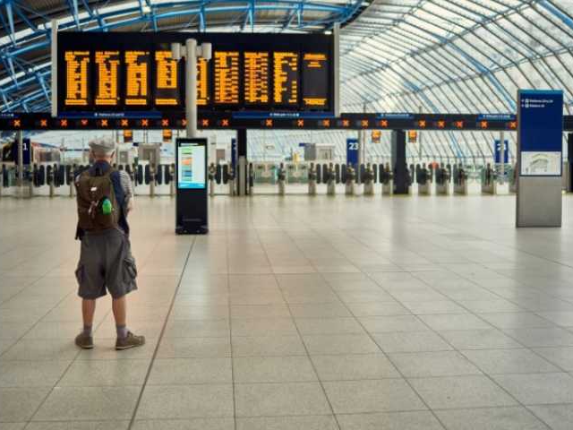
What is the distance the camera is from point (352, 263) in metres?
10.2

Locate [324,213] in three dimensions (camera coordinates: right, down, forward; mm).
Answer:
(977, -34, 20014)

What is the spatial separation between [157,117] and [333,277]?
1680 cm

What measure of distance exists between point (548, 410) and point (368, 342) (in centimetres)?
179

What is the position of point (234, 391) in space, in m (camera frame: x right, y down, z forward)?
(-0.31, 1.03, 4.57)

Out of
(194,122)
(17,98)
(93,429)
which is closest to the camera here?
(93,429)

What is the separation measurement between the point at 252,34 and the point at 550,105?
22.1 feet

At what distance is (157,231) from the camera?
14993 millimetres

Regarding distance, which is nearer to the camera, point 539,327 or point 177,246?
point 539,327

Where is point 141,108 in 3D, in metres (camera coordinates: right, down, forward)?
(-3.27, -2.38, 17.44)

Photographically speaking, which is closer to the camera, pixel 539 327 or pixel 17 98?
pixel 539 327

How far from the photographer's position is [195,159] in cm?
1466

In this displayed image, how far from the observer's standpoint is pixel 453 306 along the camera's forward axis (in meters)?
7.22

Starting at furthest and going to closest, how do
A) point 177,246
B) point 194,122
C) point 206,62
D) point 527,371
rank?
1. point 206,62
2. point 194,122
3. point 177,246
4. point 527,371

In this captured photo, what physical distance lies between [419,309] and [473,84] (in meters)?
39.7

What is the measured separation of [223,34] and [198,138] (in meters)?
4.40

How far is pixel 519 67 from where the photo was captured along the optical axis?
123 feet

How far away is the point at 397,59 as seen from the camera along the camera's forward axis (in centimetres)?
4919

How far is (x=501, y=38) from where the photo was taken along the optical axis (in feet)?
116

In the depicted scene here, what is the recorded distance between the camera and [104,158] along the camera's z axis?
5671mm

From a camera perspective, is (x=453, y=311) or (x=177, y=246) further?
(x=177, y=246)

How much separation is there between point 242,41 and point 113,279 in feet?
43.5

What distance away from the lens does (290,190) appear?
35.3 m
